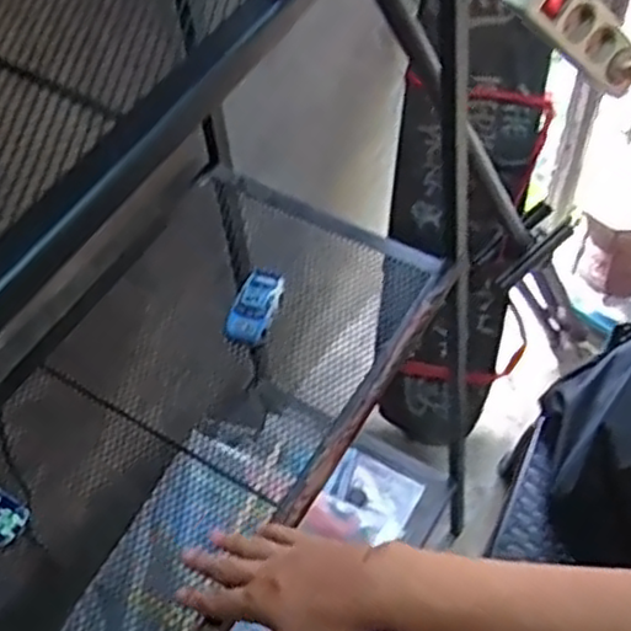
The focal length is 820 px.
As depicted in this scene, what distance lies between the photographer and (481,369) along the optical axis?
1.285 meters

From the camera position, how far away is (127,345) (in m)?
0.904

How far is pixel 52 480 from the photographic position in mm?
945

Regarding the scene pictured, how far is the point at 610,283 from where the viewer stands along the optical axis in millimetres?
1325

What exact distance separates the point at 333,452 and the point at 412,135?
0.577 meters

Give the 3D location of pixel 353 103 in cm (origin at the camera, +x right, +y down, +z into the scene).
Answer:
(4.9, -26.9, 104.5)

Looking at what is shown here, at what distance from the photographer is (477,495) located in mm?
1276

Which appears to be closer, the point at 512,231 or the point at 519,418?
the point at 512,231

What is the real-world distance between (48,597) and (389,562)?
594 millimetres

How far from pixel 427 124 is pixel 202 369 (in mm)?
436

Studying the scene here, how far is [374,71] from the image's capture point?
1.022m

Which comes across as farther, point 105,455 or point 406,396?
point 406,396

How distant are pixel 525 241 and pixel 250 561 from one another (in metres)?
0.682

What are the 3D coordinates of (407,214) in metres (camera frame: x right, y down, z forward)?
(0.132, -0.144, 1.170)

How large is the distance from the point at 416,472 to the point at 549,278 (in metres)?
0.336

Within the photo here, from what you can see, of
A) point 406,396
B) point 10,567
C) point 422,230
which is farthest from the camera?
point 406,396

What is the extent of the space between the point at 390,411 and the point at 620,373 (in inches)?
19.53

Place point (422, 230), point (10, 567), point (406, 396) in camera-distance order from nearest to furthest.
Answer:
point (10, 567)
point (422, 230)
point (406, 396)

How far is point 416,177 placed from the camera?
1144 mm

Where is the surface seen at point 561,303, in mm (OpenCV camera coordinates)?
(383, -19, 1270)

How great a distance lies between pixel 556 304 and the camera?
51.07 inches

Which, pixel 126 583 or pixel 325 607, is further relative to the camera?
pixel 126 583

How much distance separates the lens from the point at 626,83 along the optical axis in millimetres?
793
